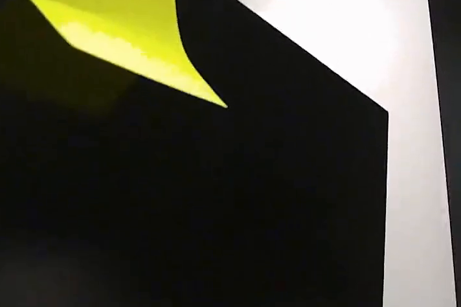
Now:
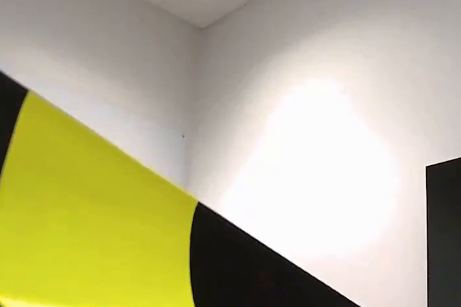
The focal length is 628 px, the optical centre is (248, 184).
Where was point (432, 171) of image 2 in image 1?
[434, 3]
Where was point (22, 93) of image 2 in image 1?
out of view
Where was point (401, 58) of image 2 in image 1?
out of view
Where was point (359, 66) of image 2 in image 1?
out of view
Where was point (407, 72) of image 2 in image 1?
out of view
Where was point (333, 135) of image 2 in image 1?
out of view
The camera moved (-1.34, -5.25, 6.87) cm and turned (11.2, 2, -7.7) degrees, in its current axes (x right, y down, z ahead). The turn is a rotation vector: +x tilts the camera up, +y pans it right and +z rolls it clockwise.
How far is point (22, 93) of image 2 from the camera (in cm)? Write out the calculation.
Match in image 1: out of view, so can't triangulate
Depth: about 12.7 cm
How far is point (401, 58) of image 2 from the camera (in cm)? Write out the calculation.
Match in image 1: out of view, so can't triangulate
Depth: about 214.5 cm
